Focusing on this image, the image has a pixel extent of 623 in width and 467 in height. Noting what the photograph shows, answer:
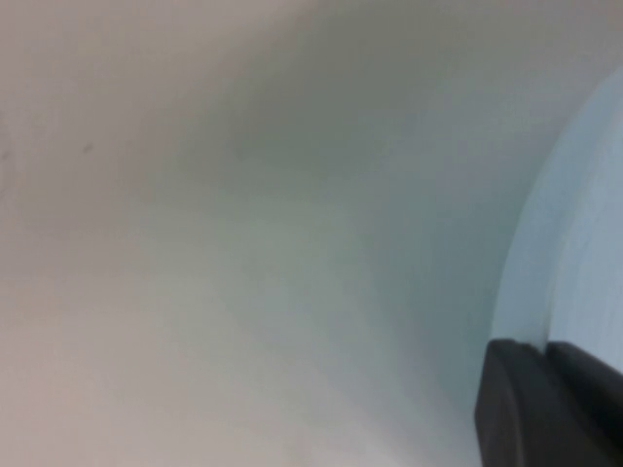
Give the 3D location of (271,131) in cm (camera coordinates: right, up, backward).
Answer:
(-1.1, 2.8, -15.2)

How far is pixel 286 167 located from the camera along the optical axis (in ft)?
0.503

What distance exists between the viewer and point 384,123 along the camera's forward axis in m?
0.159

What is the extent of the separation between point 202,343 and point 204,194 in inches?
1.48

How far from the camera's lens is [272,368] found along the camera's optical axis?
0.154 metres

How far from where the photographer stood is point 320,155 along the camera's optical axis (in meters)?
0.155

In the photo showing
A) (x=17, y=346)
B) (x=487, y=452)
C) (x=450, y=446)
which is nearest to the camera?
(x=487, y=452)

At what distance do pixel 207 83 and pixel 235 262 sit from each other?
0.045 m

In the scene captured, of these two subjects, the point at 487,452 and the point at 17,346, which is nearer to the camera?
the point at 487,452

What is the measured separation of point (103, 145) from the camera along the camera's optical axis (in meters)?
0.141

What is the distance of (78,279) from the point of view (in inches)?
5.53

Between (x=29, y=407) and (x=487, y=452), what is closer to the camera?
(x=487, y=452)

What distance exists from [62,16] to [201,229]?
0.192 ft

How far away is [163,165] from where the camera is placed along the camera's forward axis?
0.145 metres

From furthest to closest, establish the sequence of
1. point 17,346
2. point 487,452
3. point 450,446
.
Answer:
point 450,446
point 17,346
point 487,452

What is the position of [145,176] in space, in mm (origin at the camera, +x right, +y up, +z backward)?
(-41, 15, -144)

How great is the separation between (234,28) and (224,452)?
107 mm

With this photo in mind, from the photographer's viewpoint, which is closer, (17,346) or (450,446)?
(17,346)

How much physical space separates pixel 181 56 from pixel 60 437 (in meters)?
0.095

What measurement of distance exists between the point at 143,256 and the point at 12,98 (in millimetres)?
46

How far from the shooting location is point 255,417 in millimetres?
153

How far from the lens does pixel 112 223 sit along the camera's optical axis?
5.60 inches

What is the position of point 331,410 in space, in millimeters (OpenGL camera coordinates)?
(5, -46, -159)
